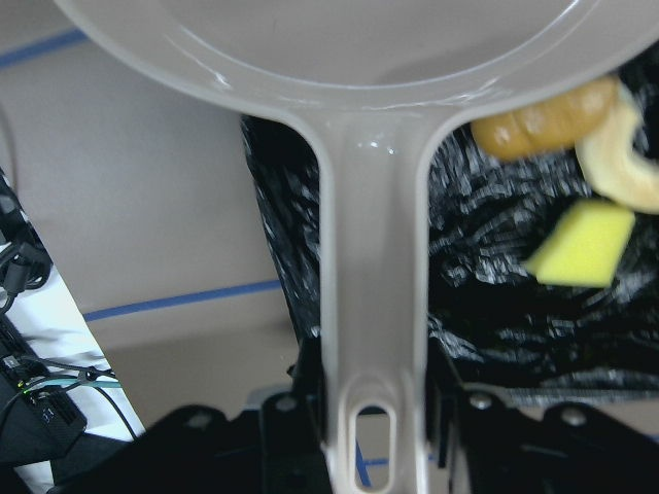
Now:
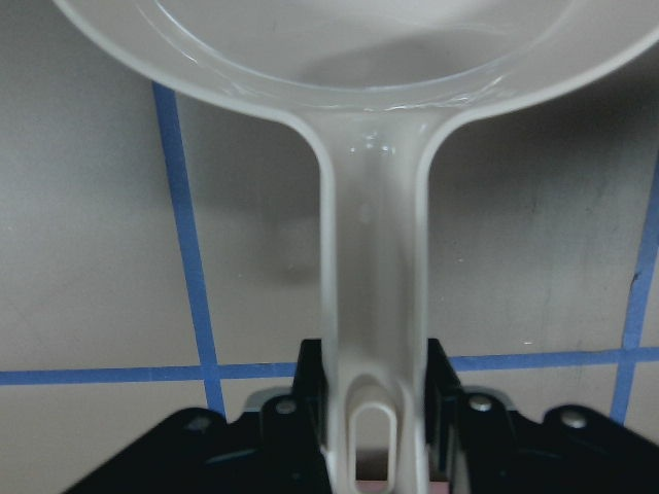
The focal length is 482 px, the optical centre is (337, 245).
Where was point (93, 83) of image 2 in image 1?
out of view
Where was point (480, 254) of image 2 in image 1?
out of view
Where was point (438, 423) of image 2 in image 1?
on the gripper
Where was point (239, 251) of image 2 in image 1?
out of view
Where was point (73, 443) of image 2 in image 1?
[108, 65]
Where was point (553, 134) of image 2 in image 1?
out of view
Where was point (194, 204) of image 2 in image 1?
out of view
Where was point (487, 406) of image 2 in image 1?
on the gripper
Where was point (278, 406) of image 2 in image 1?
on the gripper
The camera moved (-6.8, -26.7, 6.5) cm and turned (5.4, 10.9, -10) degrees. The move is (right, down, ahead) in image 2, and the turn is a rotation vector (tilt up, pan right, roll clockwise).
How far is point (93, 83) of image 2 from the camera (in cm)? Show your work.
Same point in image 1: out of view, so can't triangulate
Estimated depth ≈ 21.9 cm
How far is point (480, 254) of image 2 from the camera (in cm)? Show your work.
Same point in image 1: out of view, so can't triangulate
Estimated depth ≈ 24.9 cm
